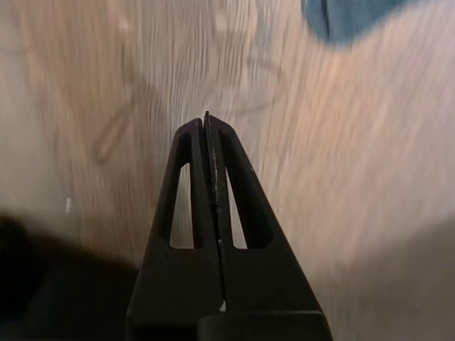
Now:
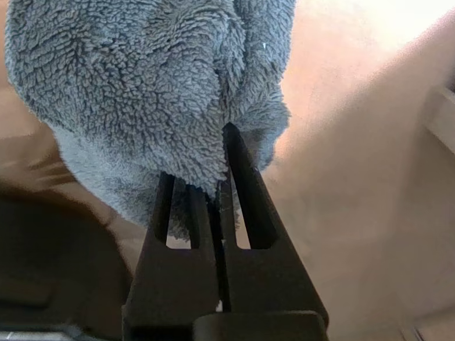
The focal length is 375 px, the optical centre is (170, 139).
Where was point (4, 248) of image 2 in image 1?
[79, 319]
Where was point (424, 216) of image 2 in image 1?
out of view
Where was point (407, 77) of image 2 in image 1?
out of view
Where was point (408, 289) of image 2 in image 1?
out of view
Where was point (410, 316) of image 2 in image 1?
out of view
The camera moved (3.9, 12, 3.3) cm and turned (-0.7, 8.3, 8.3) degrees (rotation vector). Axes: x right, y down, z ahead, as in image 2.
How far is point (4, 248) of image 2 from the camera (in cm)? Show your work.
Same point in image 1: (79, 319)
Lens distortion: small
Without the rotation = (79, 319) rotated by (0.7, -8.3, -8.3) degrees = (48, 336)
Parallax in y = 336 - 248 = 88 px
Pixels from centre = 336 - 139 = 197 px
Depth = (focal length * move down - pixels from centre * move ahead) / parallax = (375 * 12 - 197 * 3.3) / 88 = (4500 - 650.1) / 88 = 3849.9 / 88 = 43.7 cm
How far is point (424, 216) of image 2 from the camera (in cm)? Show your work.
Same point in image 1: out of view, so can't triangulate
Estimated depth ≈ 70.9 cm
